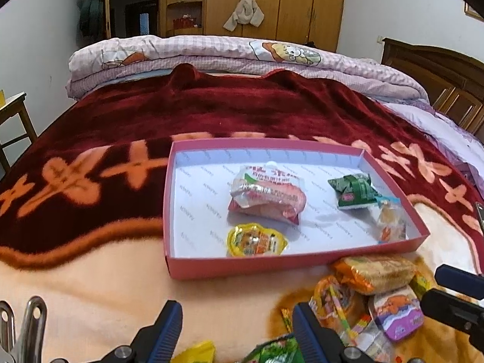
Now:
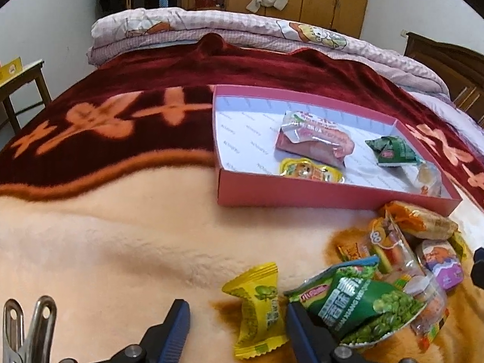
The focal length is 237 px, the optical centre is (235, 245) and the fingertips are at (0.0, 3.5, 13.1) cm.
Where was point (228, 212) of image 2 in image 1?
[180, 286]
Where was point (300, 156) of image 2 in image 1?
[252, 217]
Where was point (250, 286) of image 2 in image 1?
[188, 362]
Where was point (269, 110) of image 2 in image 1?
[228, 160]
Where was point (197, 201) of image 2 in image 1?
[154, 276]
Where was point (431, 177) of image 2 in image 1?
[394, 216]
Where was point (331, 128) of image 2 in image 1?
[284, 183]
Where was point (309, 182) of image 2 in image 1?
[250, 260]
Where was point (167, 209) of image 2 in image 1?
[129, 285]
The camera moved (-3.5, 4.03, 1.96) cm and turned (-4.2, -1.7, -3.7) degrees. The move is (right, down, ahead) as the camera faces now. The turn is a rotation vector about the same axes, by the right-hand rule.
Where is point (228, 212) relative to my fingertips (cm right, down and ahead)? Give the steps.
Match in image 1: (180, 286)
Lens distortion: small
Without the rotation = (180, 286) rotated by (4.2, 1.7, 3.7) degrees = (186, 265)
Parallax in y = 265 - 212 = 53 px
Pixels from centre = 265 - 245 = 20 px
Depth = (focal length * move down - pixels from centre * move ahead) / parallax = (237 * 4.03 - 20 * 1.96) / 53 = (955.11 - 39.2) / 53 = 915.91 / 53 = 17.3 cm
Right of the camera = (x - centre x) * depth / focal length = (228 - 235) * 17.3 / 237 = -0.5 cm
Down from the camera = (y - centre y) * depth / focal length = (212 - 245) * 17.3 / 237 = -2.4 cm
Offset = (right, down, depth) - fingertips = (-0.5, -2.4, 17.3) - (0.0, 3.5, 13.1) = (-0.5, -5.9, 4.2) cm
Between the fingers? no
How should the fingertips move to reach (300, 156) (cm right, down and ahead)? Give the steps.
Match in image 1: (252, 217)
Lens distortion: too large to triangulate
Depth ≈ 20.0 cm
Right of the camera ≈ 5.9 cm
Down from the camera ≈ -8.2 cm
Offset = (right, down, depth) - fingertips = (5.9, -8.2, 20.0) - (0.0, 3.5, 13.1) = (5.9, -11.7, 6.9) cm
Between the fingers? no
